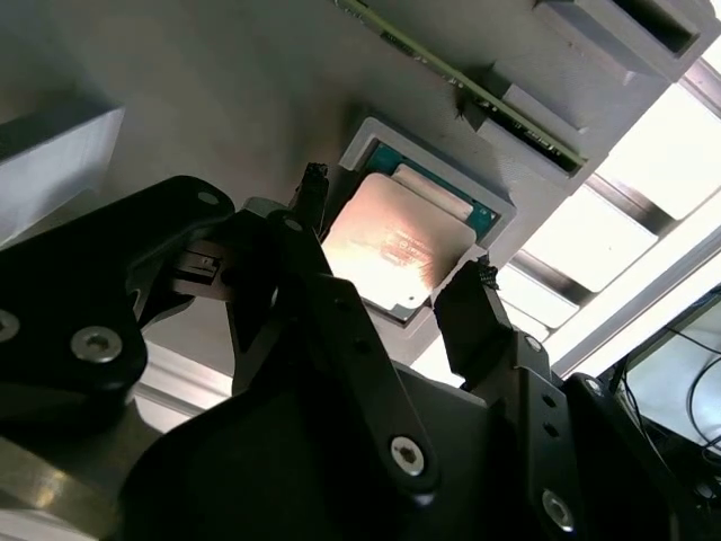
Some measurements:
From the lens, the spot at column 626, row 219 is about 0.17 meters away.
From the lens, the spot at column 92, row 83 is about 0.14 meters away.
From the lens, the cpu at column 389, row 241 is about 0.15 meters away.
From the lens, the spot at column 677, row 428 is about 1.29 meters away.
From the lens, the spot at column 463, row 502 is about 0.07 meters away.
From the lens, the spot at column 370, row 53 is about 0.13 meters away.
